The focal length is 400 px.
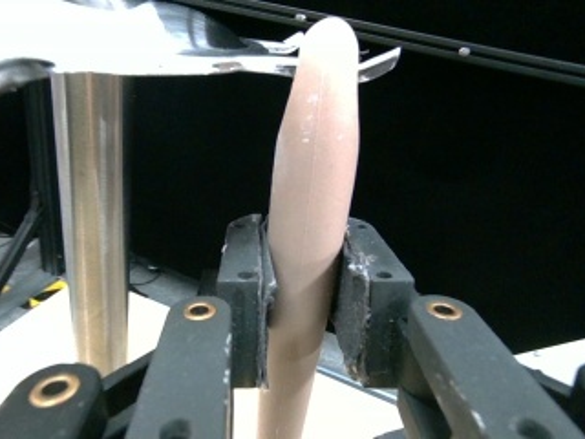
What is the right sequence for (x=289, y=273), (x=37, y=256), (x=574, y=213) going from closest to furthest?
(x=289, y=273) → (x=574, y=213) → (x=37, y=256)

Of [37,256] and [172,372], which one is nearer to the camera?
[172,372]

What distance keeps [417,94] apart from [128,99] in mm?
913

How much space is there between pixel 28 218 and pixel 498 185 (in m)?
1.464

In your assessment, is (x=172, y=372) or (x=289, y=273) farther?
(x=289, y=273)

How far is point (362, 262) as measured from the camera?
0.281 feet

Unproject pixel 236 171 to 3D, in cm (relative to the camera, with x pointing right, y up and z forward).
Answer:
(-16.3, 14.1, 114.6)

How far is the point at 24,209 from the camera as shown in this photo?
136.1cm

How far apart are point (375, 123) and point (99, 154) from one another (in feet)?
3.061

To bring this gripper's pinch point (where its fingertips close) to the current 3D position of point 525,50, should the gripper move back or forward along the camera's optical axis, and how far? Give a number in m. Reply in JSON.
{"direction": "forward", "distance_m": 0.685}

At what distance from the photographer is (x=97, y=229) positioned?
10.6 cm

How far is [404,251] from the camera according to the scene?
3.574 feet

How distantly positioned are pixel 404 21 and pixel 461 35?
4.60 inches

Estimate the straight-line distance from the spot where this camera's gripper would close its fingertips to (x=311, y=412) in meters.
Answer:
0.408

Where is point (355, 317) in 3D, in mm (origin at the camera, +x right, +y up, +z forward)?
(13, -21, 85)

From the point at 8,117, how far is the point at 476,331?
1.487 m

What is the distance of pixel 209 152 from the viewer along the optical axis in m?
1.145

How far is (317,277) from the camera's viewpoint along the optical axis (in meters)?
0.091

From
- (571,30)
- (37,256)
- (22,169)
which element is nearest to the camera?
(571,30)

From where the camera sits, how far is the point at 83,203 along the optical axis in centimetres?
10.2

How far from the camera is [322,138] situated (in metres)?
0.080

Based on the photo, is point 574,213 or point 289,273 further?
point 574,213

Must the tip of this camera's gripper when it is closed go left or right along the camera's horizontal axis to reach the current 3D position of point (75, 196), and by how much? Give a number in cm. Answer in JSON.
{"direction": "left", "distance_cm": 5.9}

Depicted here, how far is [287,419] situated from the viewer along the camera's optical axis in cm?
12.3

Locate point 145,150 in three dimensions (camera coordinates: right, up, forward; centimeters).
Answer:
(-46.2, 21.5, 121.5)

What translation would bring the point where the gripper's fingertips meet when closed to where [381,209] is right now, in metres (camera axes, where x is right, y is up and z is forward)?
(0.229, 0.034, 0.947)

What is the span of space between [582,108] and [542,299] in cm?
45.6
